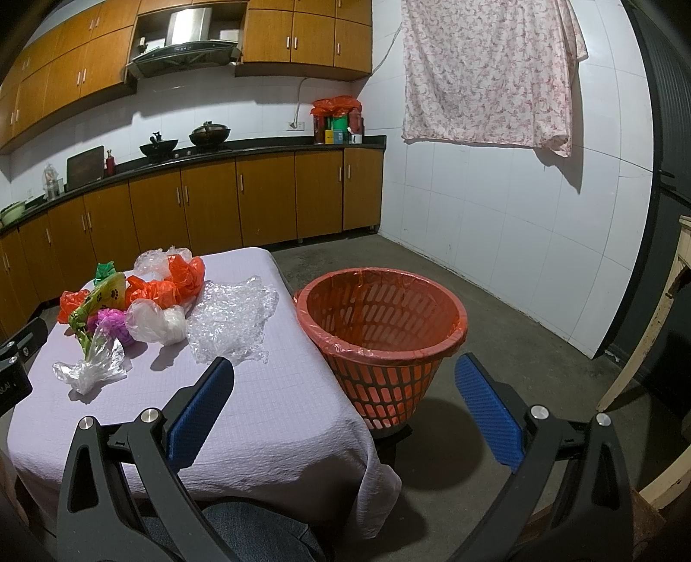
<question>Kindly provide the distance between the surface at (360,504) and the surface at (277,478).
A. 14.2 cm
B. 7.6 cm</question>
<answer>A</answer>
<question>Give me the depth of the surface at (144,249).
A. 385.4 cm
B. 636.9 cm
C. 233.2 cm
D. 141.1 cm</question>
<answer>D</answer>
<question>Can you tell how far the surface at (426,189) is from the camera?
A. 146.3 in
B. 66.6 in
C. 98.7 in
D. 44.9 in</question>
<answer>B</answer>
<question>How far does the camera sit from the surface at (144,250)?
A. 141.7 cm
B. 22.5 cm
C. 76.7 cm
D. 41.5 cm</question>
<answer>A</answer>
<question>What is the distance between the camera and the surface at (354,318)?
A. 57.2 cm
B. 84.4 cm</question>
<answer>A</answer>
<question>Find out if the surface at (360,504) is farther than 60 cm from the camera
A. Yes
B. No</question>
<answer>B</answer>
